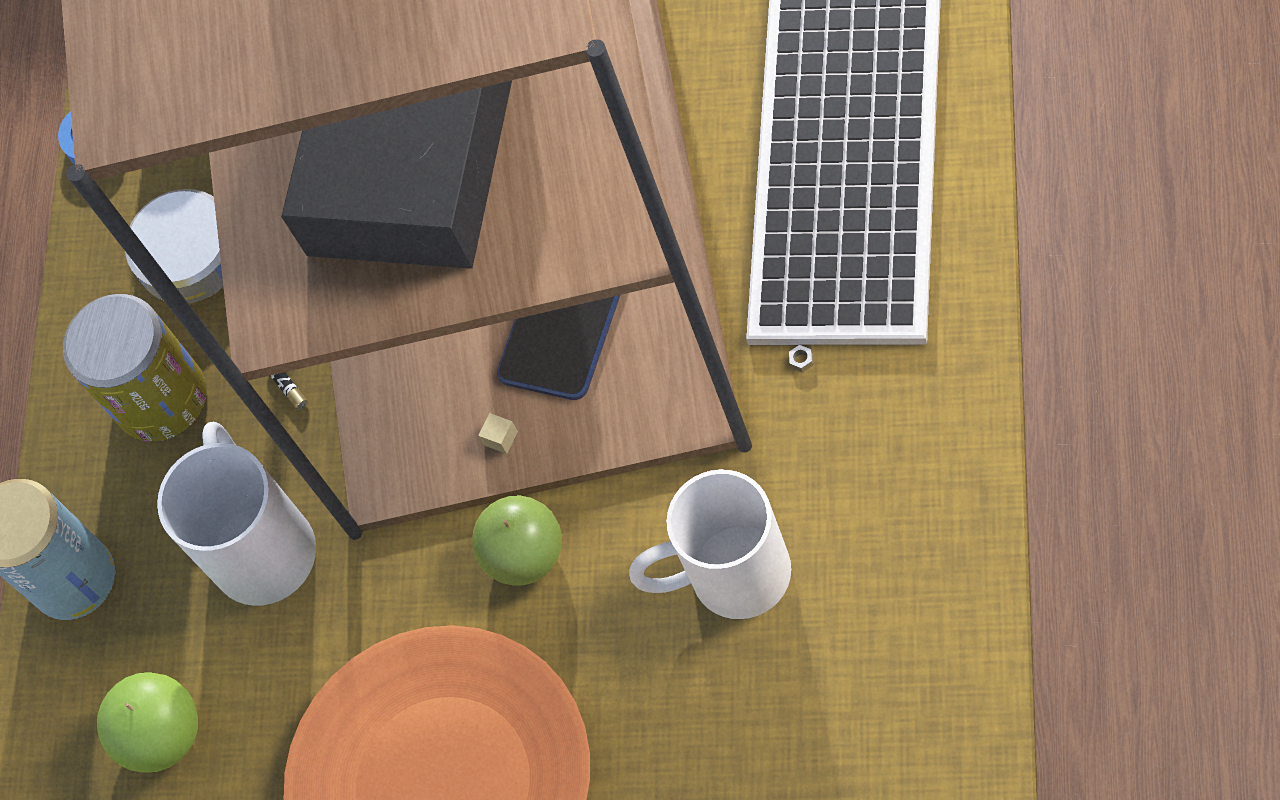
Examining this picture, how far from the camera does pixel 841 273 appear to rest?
195.5 cm

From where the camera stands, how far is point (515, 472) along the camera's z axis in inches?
76.54

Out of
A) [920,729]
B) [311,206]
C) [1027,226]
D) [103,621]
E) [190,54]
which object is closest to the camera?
[190,54]

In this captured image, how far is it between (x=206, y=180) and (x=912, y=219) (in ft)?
1.83

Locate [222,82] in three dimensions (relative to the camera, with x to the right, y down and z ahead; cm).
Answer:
(-22.7, -17.3, 146.8)

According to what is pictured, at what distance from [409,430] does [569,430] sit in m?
0.12

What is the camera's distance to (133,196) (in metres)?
2.11

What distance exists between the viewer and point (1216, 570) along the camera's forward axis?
2807 mm

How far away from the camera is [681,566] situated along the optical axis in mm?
1905

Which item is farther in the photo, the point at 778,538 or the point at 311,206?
the point at 778,538

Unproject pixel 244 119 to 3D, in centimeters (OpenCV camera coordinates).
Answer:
(-21.4, -15.1, 145.6)

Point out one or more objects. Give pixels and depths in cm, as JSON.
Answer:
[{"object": "mug", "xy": [223, 509], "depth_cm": 196.2}, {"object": "nut", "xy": [797, 352], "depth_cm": 194.9}]

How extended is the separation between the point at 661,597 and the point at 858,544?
0.470 ft

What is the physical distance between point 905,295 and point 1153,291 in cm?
107.3

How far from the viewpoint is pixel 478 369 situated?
6.506 ft

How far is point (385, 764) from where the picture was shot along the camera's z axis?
1.88 metres

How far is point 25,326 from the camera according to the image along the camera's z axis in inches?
125.46

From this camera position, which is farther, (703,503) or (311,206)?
(703,503)
